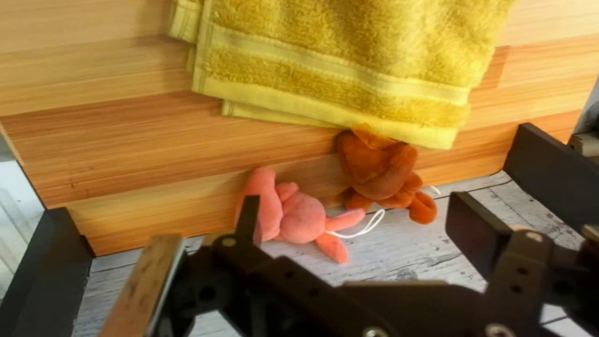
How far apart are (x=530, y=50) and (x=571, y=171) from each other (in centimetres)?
8.4

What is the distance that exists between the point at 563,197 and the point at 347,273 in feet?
0.52

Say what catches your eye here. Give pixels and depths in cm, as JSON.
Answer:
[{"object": "yellow towel", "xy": [356, 61], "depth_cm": 18.3}, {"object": "wood board", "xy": [116, 140], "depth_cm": 19.5}, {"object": "brown toy", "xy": [374, 171], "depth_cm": 21.6}, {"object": "pink toy", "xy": [302, 217], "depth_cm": 22.3}]

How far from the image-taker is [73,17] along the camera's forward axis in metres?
0.16

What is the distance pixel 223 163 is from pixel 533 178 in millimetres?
225

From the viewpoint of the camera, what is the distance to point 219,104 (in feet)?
0.65

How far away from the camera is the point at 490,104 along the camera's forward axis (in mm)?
241

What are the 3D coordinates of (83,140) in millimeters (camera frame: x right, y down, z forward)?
(-119, -16, 190)

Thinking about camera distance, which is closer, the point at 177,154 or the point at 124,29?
the point at 124,29

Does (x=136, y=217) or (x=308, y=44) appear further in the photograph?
(x=136, y=217)

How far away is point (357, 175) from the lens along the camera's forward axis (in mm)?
220

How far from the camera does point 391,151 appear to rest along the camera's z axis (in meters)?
0.21

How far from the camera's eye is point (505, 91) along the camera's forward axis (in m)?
0.24

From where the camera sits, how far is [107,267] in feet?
0.76

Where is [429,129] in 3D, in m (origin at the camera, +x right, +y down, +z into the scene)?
(0.079, -0.024, 0.207)

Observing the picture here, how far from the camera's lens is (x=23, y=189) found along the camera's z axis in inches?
7.80

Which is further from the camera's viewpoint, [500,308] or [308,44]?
[308,44]

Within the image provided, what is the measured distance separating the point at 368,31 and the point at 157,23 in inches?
4.12
